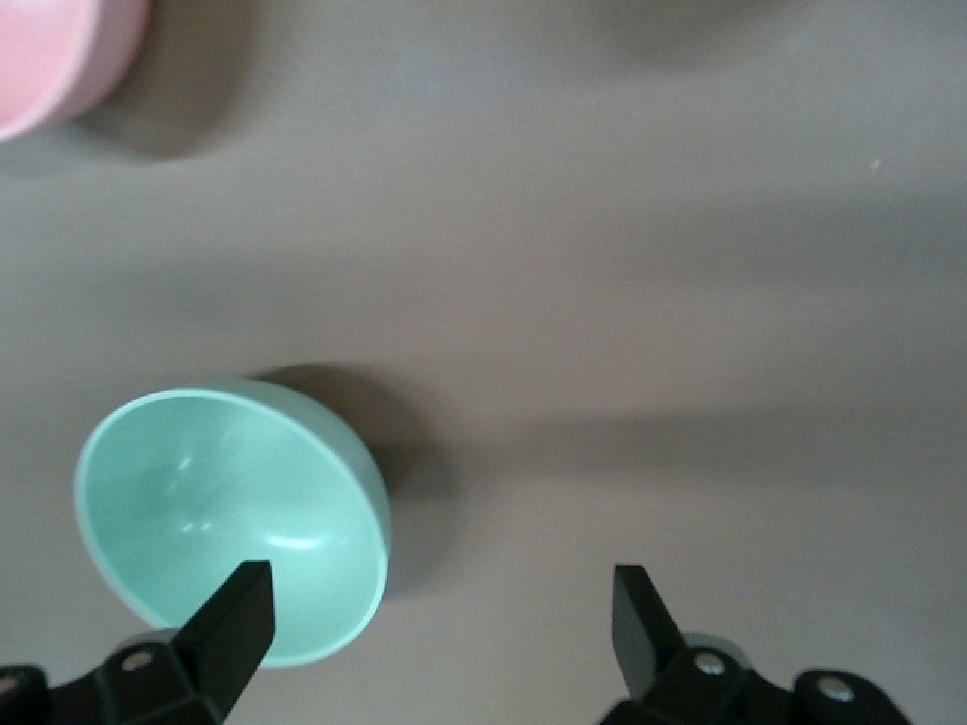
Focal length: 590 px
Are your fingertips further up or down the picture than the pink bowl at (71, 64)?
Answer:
Down
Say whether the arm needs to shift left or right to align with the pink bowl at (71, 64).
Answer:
left
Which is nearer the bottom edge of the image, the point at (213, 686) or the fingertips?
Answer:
The point at (213, 686)
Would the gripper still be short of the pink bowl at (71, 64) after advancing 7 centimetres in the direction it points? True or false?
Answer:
False
